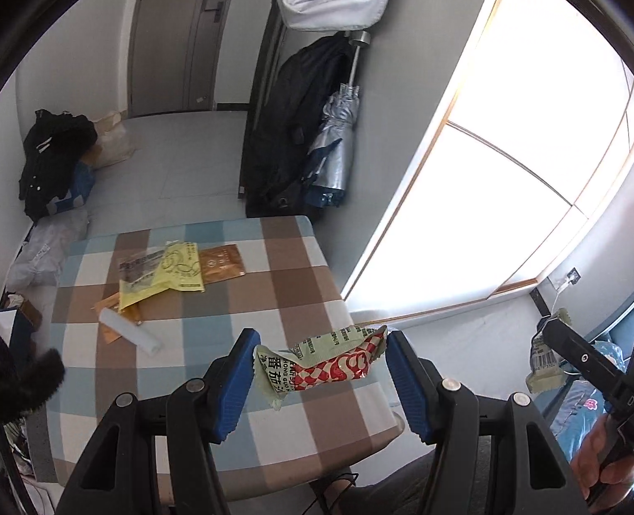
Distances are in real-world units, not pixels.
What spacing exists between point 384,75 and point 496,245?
0.510 m

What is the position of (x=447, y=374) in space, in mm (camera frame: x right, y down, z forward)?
(475, 419, 775)

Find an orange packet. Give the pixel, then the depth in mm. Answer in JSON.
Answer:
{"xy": [222, 264], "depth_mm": 349}

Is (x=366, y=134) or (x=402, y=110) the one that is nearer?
(x=402, y=110)

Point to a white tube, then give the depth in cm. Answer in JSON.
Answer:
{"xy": [128, 332], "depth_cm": 23.8}

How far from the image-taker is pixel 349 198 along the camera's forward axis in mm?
460

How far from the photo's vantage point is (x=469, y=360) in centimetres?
83.2

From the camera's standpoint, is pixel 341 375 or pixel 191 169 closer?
pixel 341 375

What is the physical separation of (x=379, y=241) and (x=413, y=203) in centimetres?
8.7

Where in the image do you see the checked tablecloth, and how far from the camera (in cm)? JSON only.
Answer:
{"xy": [255, 305], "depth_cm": 32.5}

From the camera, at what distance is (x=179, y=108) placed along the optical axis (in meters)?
1.828

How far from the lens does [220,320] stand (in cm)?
29.9

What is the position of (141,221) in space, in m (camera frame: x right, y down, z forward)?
(-0.758, -0.165, 0.909)

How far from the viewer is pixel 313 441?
0.226m

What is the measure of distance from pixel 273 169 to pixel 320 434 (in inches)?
17.25

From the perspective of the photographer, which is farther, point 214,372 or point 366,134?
point 366,134

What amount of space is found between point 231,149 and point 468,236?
4.798 feet

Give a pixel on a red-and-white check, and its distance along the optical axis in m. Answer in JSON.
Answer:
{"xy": [325, 359], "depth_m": 0.103}

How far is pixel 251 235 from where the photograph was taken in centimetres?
40.3

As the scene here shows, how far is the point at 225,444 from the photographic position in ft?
0.664

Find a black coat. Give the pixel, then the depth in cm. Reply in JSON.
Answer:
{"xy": [280, 135], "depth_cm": 41.3}

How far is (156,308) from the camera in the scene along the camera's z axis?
0.282 m

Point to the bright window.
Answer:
(508, 176)
